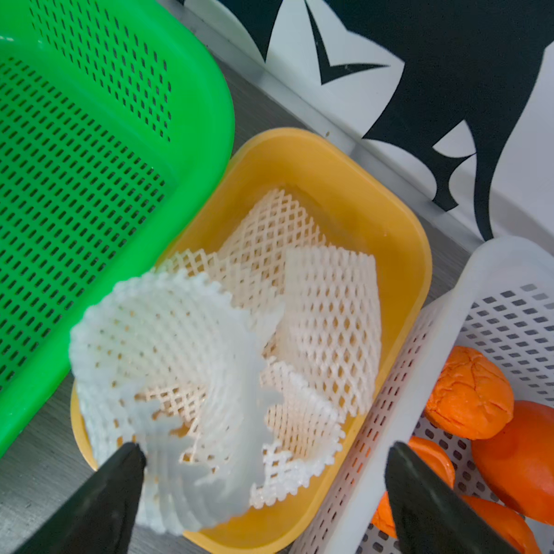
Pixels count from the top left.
**Question:** If you read the photo like a line of Hebrew text, does the orange located at <468, 406> come before or after the middle?
**Answer:** before

**Question:** Is a right pan the correct fix for the yellow tub located at <364, 220> being off-centre?
**Answer:** yes

**Question:** If a printed copy of the photo were rotated by 180 degrees twice, where would the orange located at <468, 406> be, right or left?
**Answer:** right

**Question:** If air were blown at the green basket located at <38, 122> from the photo's middle outward, which way would the green basket located at <38, 122> be pushed, right or left?
**Answer:** left

